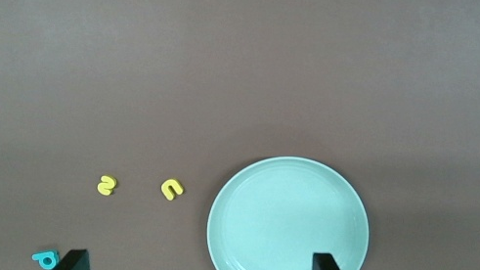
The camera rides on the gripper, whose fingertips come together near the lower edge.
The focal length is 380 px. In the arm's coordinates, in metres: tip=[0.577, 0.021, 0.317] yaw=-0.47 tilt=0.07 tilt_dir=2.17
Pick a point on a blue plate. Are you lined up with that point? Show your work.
Blue plate: pixel (283, 209)
Going straight down, the gripper lands at: (234, 149)
Offset right in the image ≈ 0.061 m
Offset up in the image ≈ -0.077 m
Image right, in the arm's axes = (cos(yaw), sin(yaw)) = (cos(-0.47), sin(-0.47)) = (0.892, -0.453)
Image up, in the arm's axes = (-sin(yaw), cos(yaw)) = (0.453, 0.892)
Move = offset right × image right + offset up × image up = 0.061 × (0.892, -0.453) + (-0.077) × (0.453, 0.892) = (0.020, -0.096) m
New position = tip + move = (0.577, 0.021) + (0.020, -0.096) = (0.597, -0.075) m
Distance to move = √(0.020² + (-0.096)²) = 0.098 m
Lined up (within 0.02 m)? 0.098 ≥ 0.02, so no
